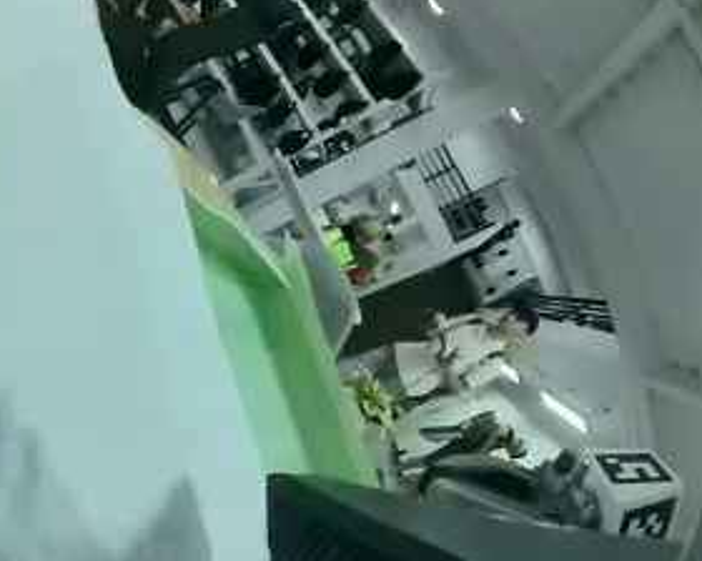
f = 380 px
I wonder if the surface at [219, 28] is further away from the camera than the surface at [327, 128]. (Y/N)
N
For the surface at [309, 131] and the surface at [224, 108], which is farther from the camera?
the surface at [309, 131]
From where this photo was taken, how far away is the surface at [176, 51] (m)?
1.36 metres
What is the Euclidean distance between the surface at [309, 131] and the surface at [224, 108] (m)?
0.65 metres
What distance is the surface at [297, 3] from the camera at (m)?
2.62 metres
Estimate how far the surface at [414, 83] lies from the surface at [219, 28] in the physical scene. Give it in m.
1.52 metres
